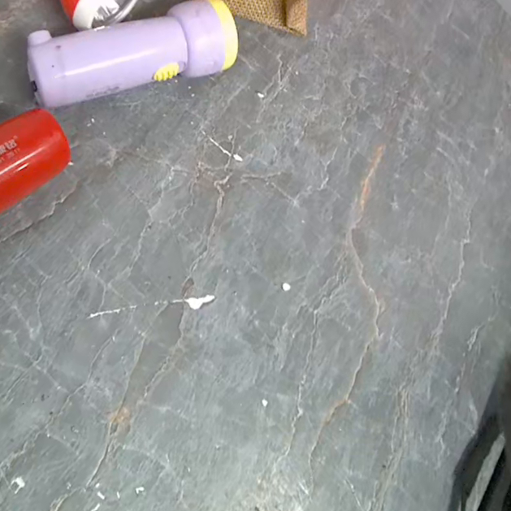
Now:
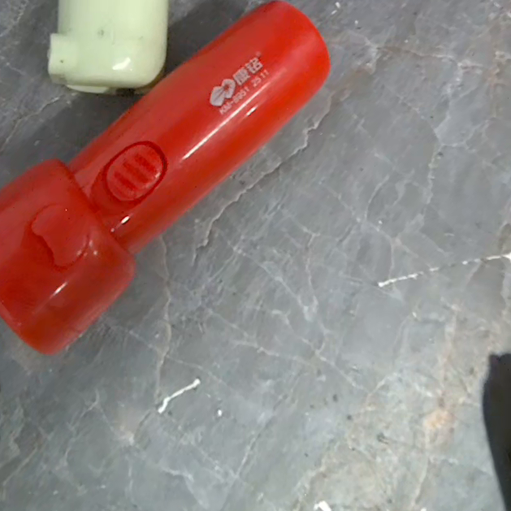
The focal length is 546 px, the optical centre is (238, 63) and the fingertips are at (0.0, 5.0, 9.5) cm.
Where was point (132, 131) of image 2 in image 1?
out of view
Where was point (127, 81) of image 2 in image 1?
out of view
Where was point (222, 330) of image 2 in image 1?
out of view
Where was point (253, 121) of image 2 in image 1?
[7, 182]
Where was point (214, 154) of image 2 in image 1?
out of view
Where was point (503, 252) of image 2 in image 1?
[184, 297]
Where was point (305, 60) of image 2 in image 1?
[51, 147]
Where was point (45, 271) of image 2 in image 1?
out of view
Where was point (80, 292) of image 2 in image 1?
out of view
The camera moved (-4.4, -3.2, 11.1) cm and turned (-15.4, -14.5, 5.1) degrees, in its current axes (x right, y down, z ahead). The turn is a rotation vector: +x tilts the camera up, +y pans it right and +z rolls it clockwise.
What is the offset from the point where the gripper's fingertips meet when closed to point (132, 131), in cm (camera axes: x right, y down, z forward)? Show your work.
Match in image 1: out of view, so can't triangulate
Estimated depth ≈ 16.4 cm
Right of the camera = (x − centre x) × depth ÷ focal length = (132 − 238) × 16.4 ÷ 546 = -3.2 cm
Down from the camera = (y − centre y) × depth ÷ focal length = (131 − 63) × 16.4 ÷ 546 = 2.0 cm
Offset = (right, down, depth) − fingertips = (-3.2, 2.0, 16.4) − (0.0, 5.0, 9.5) = (-3.2, -3.0, 6.9) cm
Would the fingertips close on that exact spot? no
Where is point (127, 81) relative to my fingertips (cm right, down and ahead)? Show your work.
Match in image 1: out of view, so can't triangulate
Estimated depth ≈ 17.4 cm
Right of the camera = (x − centre x) × depth ÷ focal length = (127 − 238) × 17.4 ÷ 546 = -3.5 cm
Down from the camera = (y − centre y) × depth ÷ focal length = (81 − 63) × 17.4 ÷ 546 = 0.6 cm
Offset = (right, down, depth) − fingertips = (-3.5, 0.6, 17.4) − (0.0, 5.0, 9.5) = (-3.5, -4.4, 7.9) cm
Would the fingertips close on that exact spot? no
